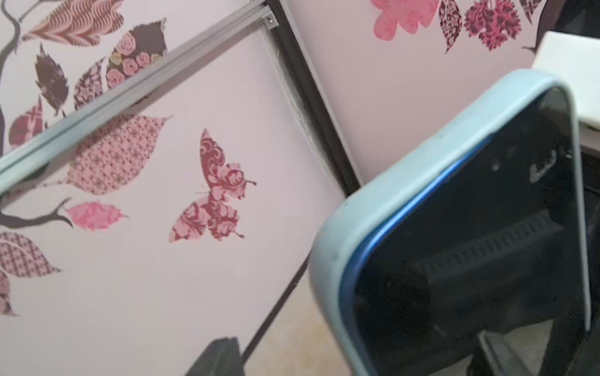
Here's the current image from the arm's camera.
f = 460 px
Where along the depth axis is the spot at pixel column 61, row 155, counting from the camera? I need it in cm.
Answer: 62.5 cm.
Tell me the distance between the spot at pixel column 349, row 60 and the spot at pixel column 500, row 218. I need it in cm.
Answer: 78.9 cm.
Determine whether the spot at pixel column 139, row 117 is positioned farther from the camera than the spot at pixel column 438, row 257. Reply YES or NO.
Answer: YES.
